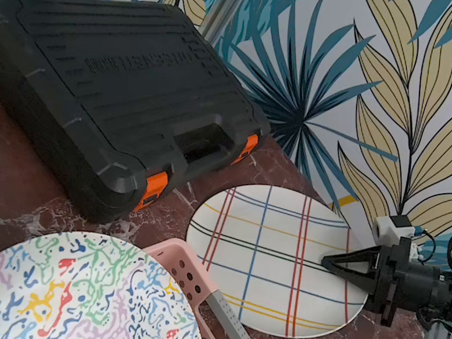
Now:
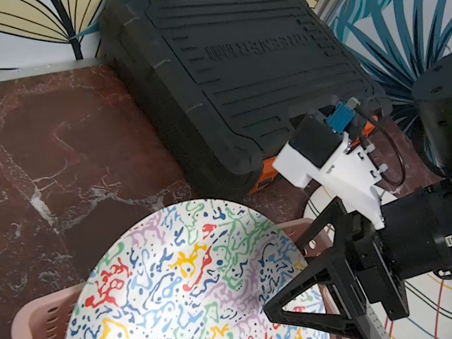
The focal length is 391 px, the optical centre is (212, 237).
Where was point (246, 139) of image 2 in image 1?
[128, 156]
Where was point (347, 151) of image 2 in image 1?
moved
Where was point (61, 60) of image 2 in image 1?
out of view
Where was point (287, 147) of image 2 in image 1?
moved
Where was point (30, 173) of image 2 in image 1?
out of view
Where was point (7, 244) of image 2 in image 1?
out of view
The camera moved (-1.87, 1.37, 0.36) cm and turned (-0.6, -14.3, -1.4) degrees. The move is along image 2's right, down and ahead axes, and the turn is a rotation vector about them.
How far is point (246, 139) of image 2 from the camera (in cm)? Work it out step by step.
Same point in image 1: (128, 156)
Lens distortion: small, but non-square pixels can throw off triangulation
Depth: about 43.4 cm
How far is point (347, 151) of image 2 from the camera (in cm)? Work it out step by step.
Same point in image 1: it moved, so can't triangulate
Depth: about 28.5 cm
